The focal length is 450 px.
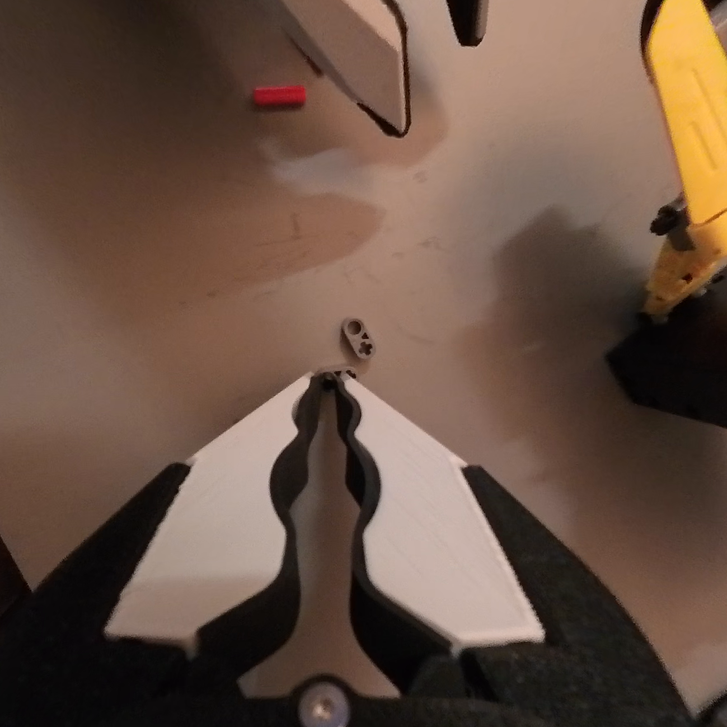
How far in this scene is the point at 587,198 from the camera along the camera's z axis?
0.567ft

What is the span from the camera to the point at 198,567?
0.221ft

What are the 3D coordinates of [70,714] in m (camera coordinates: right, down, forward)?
(-0.036, 0.043, 0.047)

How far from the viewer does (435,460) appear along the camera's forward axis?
97mm

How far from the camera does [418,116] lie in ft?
0.53

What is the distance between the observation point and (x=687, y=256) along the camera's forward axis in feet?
0.47

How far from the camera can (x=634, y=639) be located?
6.2 cm

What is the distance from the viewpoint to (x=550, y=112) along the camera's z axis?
0.547 feet

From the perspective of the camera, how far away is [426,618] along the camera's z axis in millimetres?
62

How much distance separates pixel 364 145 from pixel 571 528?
0.560ft

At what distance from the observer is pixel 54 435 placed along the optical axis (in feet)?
0.51

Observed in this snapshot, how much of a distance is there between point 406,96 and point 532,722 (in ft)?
0.45

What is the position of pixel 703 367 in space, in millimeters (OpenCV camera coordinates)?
(99, 3, 142)

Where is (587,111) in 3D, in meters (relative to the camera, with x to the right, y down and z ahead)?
(0.073, -0.080, 0.168)

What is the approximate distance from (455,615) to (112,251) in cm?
15.1
